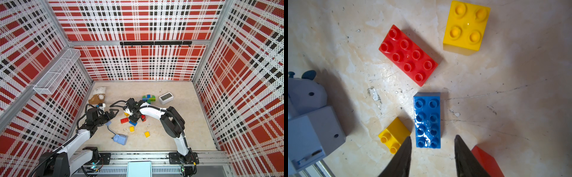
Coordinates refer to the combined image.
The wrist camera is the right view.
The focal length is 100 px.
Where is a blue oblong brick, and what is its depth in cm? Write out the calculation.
Position in the image: (427, 121)
Edge pixels: (414, 120), (440, 120)
Size in pixels = 440 - 414 = 26 px
Physical size ~ 3.0 cm
Distance = focal length * physical size / size in pixels = 100 * 3.0 / 26 = 11.5 cm
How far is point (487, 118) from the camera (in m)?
0.131
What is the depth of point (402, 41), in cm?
10.5
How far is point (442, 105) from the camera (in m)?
0.135
